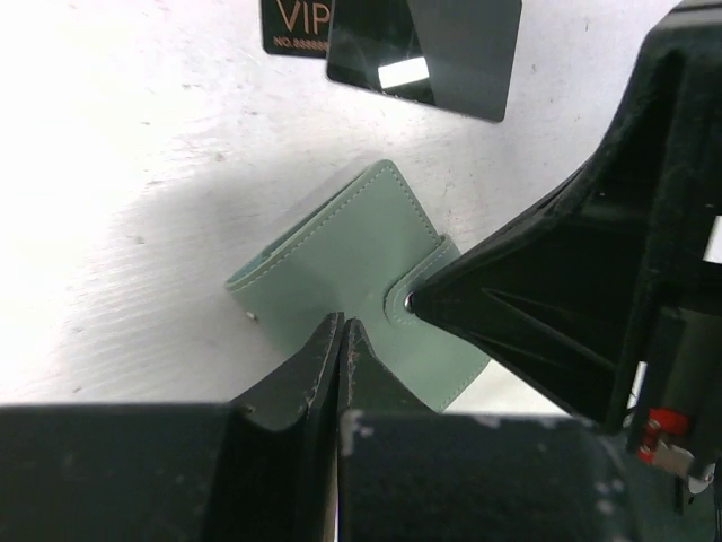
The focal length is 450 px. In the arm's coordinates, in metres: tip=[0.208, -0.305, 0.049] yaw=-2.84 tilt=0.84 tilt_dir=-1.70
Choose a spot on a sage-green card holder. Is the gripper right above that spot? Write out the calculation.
Sage-green card holder: at (354, 259)
Where the gripper would land: (321, 313)
Error right in the picture ≈ 0.013 m
Error up in the picture ≈ 0.020 m
Picture right, in the arm's axes = (cos(yaw), sin(yaw)) = (cos(-2.84), sin(-2.84)) = (-0.955, -0.297)
Picture up, in the arm's axes = (-sin(yaw), cos(yaw)) = (0.297, -0.955)
Move = error right × picture right + error up × picture up = 0.013 × (-0.955, -0.297) + 0.020 × (0.297, -0.955) = (-0.006, -0.023) m
Target = tip + move = (0.208, -0.305) + (-0.006, -0.023) = (0.202, -0.328) m
Distance to move = √((-0.006)² + (-0.023)²) = 0.024 m
Lined up (within 0.02 m)? 0.024 ≥ 0.02, so no
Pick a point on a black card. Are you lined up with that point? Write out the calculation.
Black card: at (295, 25)
Where the gripper would land: (321, 313)
Error right in the picture ≈ -0.007 m
Error up in the picture ≈ 0.105 m
Picture right, in the arm's axes = (cos(yaw), sin(yaw)) = (cos(-2.84), sin(-2.84)) = (-0.955, -0.297)
Picture up, in the arm's axes = (-sin(yaw), cos(yaw)) = (0.297, -0.955)
Move = error right × picture right + error up × picture up = -0.007 × (-0.955, -0.297) + 0.105 × (0.297, -0.955) = (0.038, -0.098) m
Target = tip + move = (0.208, -0.305) + (0.038, -0.098) = (0.246, -0.403) m
Distance to move = √(0.038² + (-0.098)²) = 0.105 m
Lined up (within 0.02 m)? 0.105 ≥ 0.02, so no
